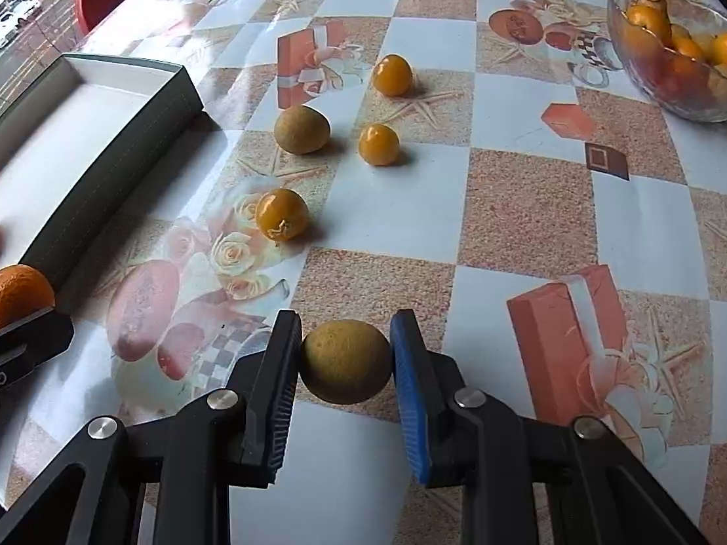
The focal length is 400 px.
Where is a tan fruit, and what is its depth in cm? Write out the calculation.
Pixel: (300, 130)
Edges: (277, 118), (326, 143)
Span in the image = √((326 − 277)² + (143 − 118)²) = 55 px
Real span ≈ 2.8 cm
Distance = focal length × real span / span in the image = 400 × 2.8 / 55 = 20.4 cm
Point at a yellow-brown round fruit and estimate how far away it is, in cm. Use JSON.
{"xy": [347, 361], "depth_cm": 10.3}
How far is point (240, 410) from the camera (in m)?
0.08
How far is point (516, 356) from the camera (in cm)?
13.6
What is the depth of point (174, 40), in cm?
32.4
